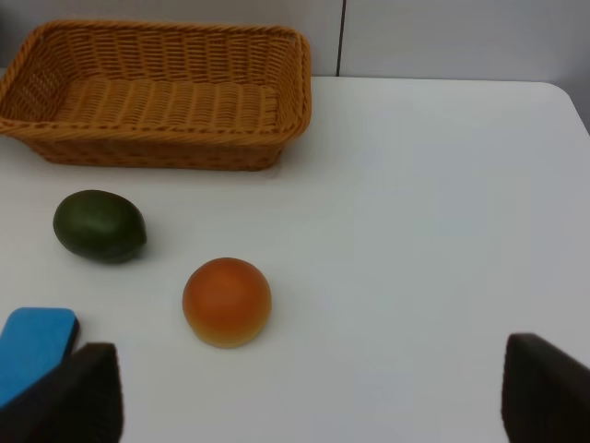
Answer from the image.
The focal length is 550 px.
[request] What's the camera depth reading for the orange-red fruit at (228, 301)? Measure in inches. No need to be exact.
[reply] 15 inches
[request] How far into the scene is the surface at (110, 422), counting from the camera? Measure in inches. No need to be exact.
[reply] 5 inches
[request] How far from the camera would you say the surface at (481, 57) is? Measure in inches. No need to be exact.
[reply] 26 inches
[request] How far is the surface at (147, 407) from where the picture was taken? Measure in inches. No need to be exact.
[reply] 15 inches
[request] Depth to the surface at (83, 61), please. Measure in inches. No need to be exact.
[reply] 25 inches
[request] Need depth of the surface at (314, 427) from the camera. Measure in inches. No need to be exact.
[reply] 15 inches
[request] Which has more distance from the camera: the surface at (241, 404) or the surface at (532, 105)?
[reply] the surface at (532, 105)
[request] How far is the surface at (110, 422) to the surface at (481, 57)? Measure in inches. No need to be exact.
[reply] 25 inches
